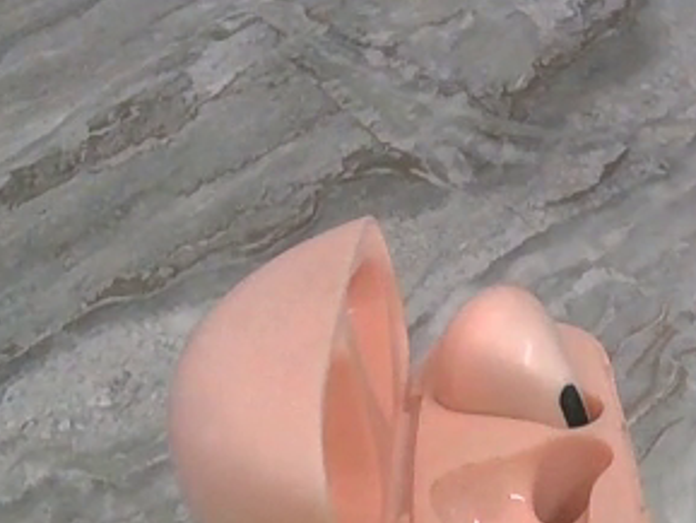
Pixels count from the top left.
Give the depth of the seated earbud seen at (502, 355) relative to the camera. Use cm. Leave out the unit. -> 8.8
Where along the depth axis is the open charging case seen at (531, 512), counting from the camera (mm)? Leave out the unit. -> 81
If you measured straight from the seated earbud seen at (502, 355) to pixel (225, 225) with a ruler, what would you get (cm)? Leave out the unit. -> 27.7
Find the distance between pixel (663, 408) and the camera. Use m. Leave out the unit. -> 0.248
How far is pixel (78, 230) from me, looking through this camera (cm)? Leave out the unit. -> 37.9
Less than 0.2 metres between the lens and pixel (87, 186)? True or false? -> false
